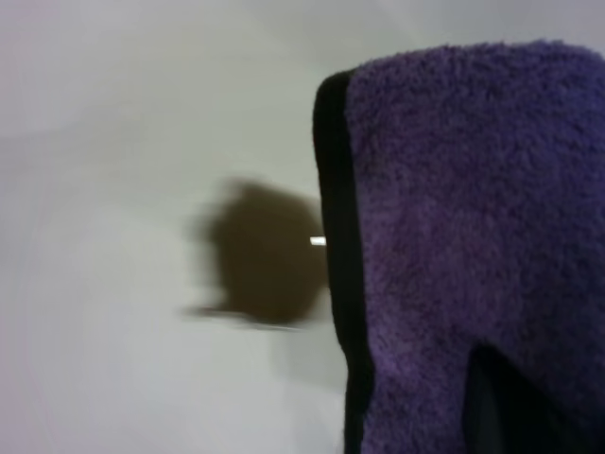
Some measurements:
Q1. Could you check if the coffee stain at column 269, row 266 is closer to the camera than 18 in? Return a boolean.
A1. true

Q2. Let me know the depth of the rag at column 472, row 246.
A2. 4.2 in

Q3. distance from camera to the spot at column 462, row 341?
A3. 4.4 in

